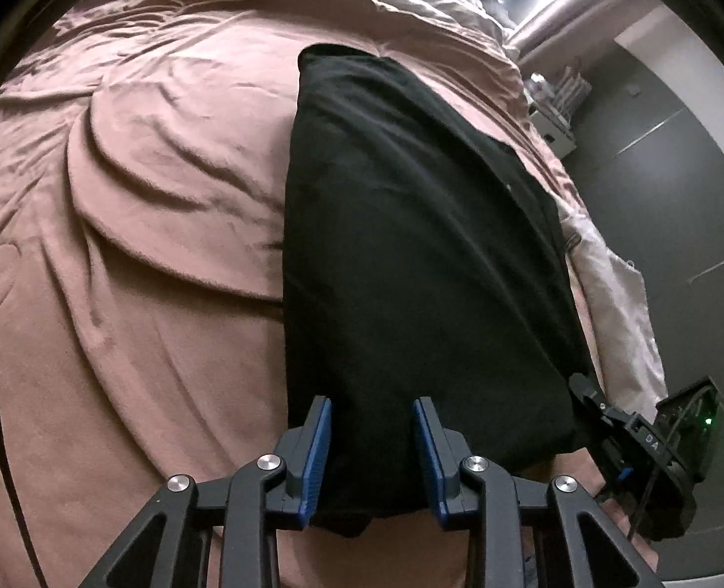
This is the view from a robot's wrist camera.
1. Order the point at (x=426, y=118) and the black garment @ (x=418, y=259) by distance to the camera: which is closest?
The black garment @ (x=418, y=259).
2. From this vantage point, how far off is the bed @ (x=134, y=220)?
14.2cm.
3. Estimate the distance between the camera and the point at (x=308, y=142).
17.8cm.
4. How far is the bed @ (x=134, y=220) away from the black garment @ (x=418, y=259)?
16.4cm.
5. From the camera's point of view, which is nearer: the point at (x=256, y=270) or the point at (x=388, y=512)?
The point at (x=388, y=512).
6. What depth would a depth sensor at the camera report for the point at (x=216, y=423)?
11.9cm.
